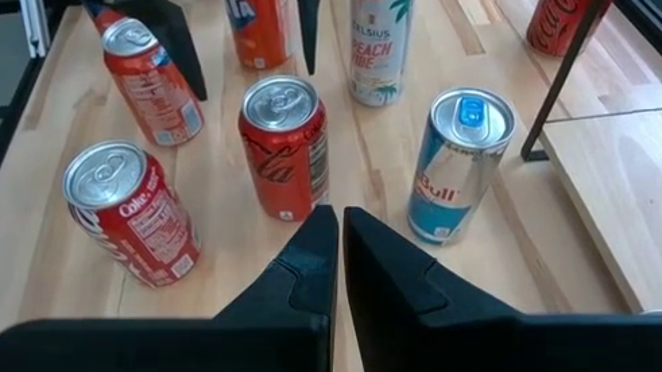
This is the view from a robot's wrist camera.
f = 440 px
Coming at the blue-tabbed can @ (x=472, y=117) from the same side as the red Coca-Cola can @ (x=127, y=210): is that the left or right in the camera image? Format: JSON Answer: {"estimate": "left"}
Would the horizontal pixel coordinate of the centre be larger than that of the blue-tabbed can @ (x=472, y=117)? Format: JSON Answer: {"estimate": "no"}
